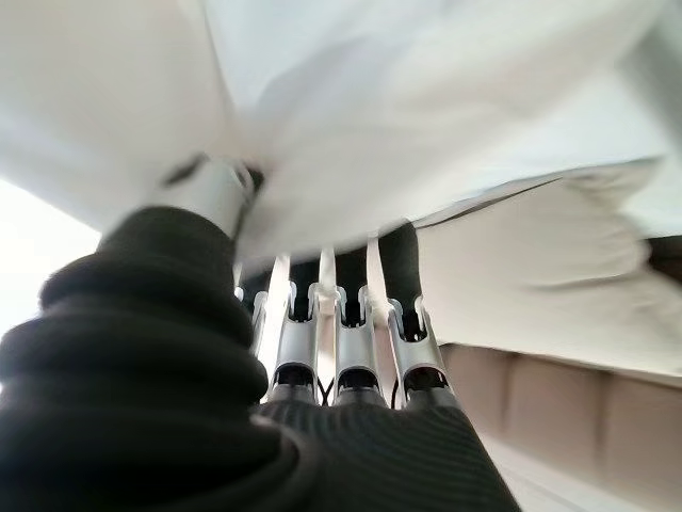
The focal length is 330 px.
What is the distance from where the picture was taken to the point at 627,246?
50.1cm

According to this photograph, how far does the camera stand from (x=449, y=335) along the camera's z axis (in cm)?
64.2

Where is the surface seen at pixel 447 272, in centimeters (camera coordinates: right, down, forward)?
(21.2, 6.2, 55.4)

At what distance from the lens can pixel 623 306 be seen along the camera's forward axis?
1.578 ft

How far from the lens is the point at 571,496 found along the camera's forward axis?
1.764ft

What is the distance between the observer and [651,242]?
51.3 centimetres

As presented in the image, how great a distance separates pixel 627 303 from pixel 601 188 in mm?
170

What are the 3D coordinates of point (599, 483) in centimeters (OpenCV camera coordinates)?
(42.5, 37.7, 51.4)

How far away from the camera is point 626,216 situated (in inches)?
18.94

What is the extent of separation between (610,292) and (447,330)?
247 millimetres

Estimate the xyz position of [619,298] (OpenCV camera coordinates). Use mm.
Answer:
(424, 89, 483)

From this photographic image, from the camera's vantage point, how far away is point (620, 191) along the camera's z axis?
45.3 centimetres

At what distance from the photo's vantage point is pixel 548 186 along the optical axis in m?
0.45

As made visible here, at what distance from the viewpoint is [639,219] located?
47.8 cm
